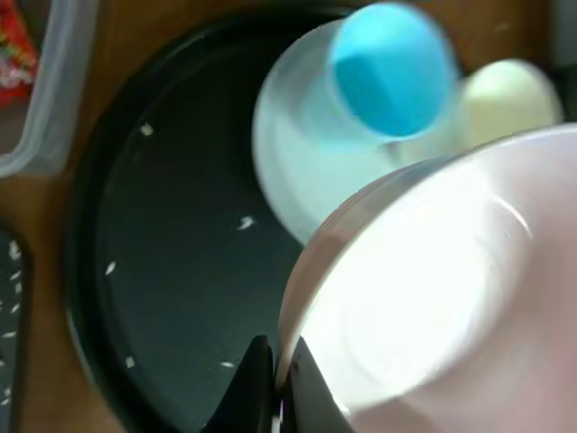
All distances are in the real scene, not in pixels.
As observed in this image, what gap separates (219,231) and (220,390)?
112 mm

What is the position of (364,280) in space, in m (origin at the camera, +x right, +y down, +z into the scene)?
(0.025, 0.021, 0.129)

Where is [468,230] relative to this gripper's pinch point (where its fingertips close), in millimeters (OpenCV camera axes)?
(64, -29, 38)

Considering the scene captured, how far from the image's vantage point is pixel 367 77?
245 millimetres

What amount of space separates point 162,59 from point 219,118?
53mm

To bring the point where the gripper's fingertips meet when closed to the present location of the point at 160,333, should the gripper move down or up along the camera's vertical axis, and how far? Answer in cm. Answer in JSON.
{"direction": "down", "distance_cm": 4.6}

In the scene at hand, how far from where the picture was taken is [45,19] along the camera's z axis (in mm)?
248

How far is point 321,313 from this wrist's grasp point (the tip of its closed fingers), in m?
0.032

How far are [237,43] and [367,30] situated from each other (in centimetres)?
9.9

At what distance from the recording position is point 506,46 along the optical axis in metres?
0.361

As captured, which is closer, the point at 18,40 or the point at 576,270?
the point at 576,270

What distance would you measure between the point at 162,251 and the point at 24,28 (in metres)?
0.162

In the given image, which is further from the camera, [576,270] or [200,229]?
[200,229]

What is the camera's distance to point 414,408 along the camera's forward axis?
0.464 feet

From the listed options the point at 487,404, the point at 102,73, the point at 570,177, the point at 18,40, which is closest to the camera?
the point at 570,177

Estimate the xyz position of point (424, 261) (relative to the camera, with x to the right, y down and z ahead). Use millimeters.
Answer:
(47, 15, 134)

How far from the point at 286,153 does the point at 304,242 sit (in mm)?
67

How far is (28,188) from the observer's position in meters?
0.245

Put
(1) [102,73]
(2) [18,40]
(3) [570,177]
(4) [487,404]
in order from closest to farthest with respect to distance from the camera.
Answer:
(3) [570,177]
(4) [487,404]
(2) [18,40]
(1) [102,73]

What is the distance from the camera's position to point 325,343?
127 mm

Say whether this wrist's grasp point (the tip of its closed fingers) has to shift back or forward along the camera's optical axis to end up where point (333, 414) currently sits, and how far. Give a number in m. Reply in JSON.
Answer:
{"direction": "back", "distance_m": 0.036}

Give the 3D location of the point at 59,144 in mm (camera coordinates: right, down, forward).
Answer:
(-149, -47, 250)

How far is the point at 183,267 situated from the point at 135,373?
0.076 m

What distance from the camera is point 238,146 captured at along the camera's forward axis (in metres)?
0.282

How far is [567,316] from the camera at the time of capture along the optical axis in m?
0.135

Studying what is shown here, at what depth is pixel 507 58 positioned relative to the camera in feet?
1.185

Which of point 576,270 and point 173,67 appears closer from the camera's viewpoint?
point 576,270
